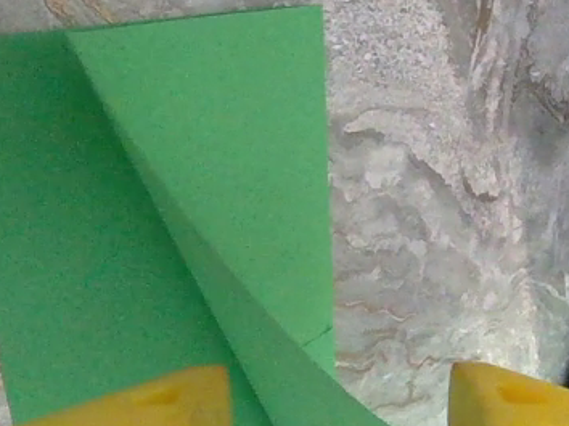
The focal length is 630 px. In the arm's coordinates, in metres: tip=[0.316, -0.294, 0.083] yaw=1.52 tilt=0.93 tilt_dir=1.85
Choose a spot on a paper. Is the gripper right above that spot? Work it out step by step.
Paper: at (159, 241)
Where the gripper would land: (97, 294)
Gap right in the picture ≈ 0.016 m
Gap up in the picture ≈ 0.008 m
Picture right, in the arm's axes = (cos(yaw), sin(yaw)) = (cos(1.52), sin(1.52)) = (0.051, 0.999)
Picture up, in the arm's axes = (-sin(yaw), cos(yaw)) = (-0.999, 0.051)
Move = gap right × picture right + gap up × picture up = 0.016 × (0.051, 0.999) + 0.008 × (-0.999, 0.051) = (-0.007, 0.016) m
Goal = tip + move = (0.316, -0.294) + (-0.007, 0.016) = (0.309, -0.278) m
Distance to move = √((-0.007)² + 0.016²) = 0.017 m
Lined up (within 0.02 m)? 0.017 < 0.02, so yes
